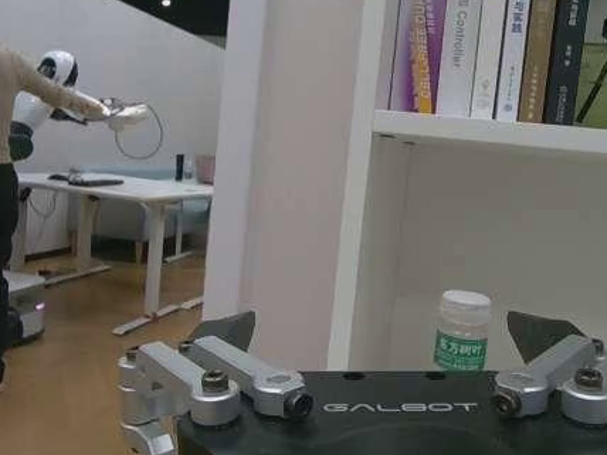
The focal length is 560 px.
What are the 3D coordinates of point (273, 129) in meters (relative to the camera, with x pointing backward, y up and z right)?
(-0.746, 0.132, -0.041)

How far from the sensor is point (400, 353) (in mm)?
710

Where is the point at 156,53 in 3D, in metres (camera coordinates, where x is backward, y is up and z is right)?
(-5.205, 1.627, -1.362)

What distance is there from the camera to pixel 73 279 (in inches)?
152.57

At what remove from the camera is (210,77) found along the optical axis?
237.75 inches

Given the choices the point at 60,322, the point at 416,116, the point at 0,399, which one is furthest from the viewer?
the point at 60,322

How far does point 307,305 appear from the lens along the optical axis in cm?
75.6

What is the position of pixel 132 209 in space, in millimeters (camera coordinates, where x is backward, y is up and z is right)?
(-4352, 147, -1294)

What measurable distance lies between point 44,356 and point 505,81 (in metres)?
2.66

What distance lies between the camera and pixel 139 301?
3551 mm

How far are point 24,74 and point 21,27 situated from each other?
2.02 m

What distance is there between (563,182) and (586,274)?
0.364 ft

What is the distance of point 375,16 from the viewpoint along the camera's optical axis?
0.44 m

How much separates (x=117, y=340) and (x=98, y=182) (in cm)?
102.6

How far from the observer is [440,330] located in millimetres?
440

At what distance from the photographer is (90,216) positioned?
3945 mm

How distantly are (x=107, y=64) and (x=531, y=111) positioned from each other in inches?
186.45

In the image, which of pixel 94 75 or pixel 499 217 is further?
pixel 94 75

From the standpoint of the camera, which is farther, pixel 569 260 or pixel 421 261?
pixel 421 261

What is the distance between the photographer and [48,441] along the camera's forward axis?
1980 millimetres

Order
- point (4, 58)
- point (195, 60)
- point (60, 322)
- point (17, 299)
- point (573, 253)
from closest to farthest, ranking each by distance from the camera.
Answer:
point (573, 253) → point (4, 58) → point (17, 299) → point (60, 322) → point (195, 60)

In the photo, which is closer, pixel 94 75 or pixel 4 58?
pixel 4 58

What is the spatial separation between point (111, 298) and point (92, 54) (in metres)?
2.10
